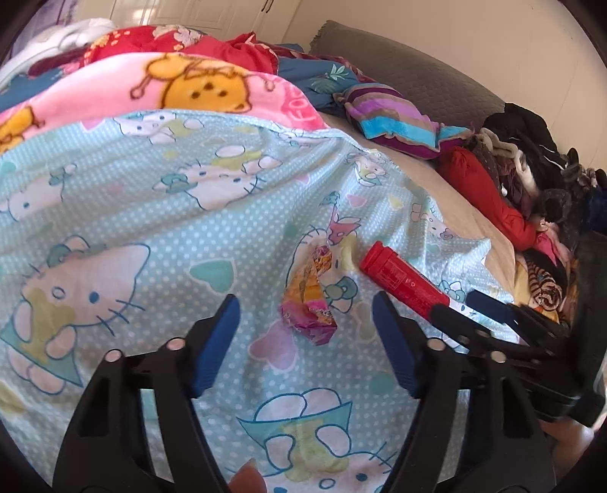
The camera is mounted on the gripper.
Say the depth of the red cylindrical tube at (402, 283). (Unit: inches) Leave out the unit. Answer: 7.3
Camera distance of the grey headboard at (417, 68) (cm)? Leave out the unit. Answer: 109.9
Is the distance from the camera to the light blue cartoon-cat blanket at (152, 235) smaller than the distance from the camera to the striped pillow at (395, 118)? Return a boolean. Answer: true
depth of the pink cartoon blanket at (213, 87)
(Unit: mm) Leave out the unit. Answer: 286
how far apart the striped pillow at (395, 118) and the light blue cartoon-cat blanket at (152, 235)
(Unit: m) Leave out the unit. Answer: 0.633
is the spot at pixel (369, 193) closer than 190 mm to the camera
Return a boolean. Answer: false
